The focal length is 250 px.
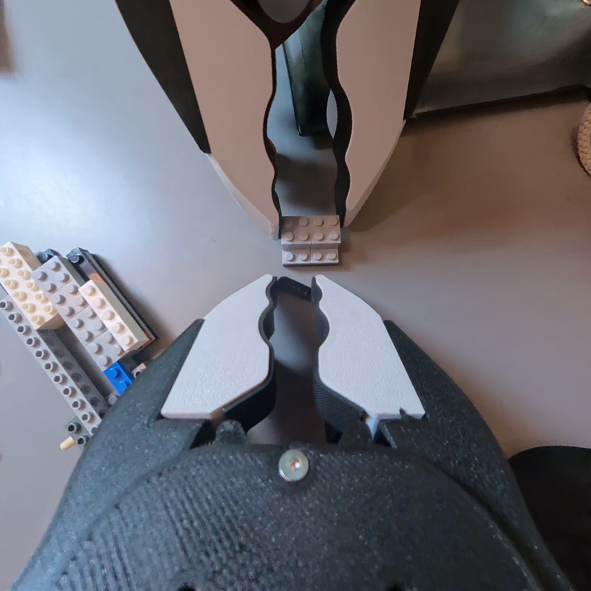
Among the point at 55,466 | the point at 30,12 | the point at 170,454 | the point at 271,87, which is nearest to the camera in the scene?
the point at 170,454

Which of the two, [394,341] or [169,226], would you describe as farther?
[169,226]

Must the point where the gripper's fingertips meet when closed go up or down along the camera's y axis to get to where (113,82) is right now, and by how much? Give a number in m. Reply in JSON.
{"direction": "up", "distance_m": 0.127}

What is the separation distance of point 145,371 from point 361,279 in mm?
118

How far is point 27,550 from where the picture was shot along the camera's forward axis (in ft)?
0.423

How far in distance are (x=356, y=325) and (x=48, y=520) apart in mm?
191

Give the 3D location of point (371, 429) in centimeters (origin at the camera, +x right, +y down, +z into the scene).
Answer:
(2.0, 3.4, 6.3)

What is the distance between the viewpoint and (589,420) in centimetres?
14.2

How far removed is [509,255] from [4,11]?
14.10 inches

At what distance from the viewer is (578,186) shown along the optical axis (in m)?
0.157

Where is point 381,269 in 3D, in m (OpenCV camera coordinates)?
(0.052, -0.016, 0.150)

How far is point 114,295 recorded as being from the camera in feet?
0.439

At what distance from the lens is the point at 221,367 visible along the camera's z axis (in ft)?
0.247

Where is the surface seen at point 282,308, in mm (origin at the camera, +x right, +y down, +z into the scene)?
(-8, 8, 146)

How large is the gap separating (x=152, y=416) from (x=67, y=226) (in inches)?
5.91

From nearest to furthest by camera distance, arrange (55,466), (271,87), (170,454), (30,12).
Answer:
(170,454), (271,87), (55,466), (30,12)

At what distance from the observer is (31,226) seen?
0.483 feet

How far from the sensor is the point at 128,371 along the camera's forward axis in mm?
129

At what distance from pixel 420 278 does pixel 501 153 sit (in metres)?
0.099

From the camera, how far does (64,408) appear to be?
0.137 meters

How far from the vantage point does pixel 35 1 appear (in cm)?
16.2

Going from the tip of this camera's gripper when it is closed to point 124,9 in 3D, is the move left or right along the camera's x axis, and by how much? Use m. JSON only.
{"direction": "left", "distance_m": 0.045}

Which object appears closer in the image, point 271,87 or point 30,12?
point 271,87

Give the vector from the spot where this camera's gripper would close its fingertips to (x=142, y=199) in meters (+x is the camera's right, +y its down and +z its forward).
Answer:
(-0.093, -0.049, 0.007)

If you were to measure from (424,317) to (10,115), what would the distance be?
283 millimetres

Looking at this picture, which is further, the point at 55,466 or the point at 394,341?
the point at 55,466

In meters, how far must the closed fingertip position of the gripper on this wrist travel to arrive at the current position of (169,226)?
0.083
